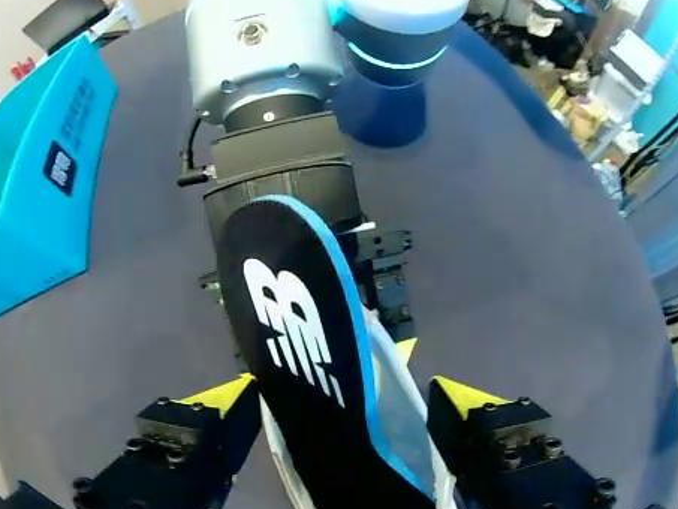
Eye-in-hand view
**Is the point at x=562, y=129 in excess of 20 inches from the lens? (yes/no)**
No.

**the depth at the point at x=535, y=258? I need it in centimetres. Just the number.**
27.0

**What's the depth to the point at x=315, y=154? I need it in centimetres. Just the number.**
15.4

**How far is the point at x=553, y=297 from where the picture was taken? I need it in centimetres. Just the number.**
25.4

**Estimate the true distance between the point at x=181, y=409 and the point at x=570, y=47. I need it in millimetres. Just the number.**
2596

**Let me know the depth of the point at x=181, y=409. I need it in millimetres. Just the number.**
79

